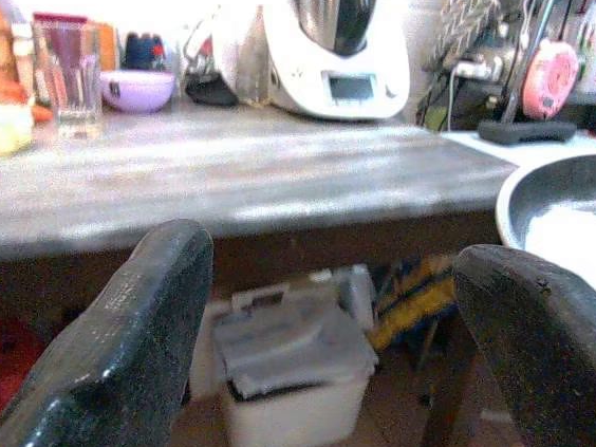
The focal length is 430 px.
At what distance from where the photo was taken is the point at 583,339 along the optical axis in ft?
0.204

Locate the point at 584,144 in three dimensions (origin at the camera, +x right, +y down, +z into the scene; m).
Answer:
(0.594, -0.164, 0.863)

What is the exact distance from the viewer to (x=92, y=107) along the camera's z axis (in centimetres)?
61.8

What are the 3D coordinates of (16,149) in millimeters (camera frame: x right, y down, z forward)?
(-337, -89, 519)

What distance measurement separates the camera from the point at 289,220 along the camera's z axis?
410 mm

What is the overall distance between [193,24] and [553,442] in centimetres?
99.2

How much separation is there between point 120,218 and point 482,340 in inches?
13.98

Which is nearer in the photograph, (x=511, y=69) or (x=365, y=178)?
(x=365, y=178)

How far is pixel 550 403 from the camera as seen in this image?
2.71 inches

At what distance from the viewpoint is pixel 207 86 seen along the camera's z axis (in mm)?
898

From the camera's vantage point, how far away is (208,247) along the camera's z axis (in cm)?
9.9

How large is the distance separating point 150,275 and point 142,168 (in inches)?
18.44

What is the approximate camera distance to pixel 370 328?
3.487 ft

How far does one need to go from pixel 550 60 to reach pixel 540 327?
956 mm

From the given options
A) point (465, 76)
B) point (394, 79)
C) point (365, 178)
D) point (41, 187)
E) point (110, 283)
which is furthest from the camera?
point (465, 76)

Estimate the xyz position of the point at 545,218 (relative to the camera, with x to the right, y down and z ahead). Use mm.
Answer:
(131, -3, 221)

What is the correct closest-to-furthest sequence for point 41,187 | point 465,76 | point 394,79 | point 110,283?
point 110,283 < point 41,187 < point 394,79 < point 465,76

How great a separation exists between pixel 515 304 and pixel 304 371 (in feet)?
2.744

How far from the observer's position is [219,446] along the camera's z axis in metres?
0.972

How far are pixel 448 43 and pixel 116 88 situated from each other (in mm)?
752

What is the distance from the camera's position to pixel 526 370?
75 mm

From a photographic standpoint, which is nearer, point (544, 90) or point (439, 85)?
point (544, 90)
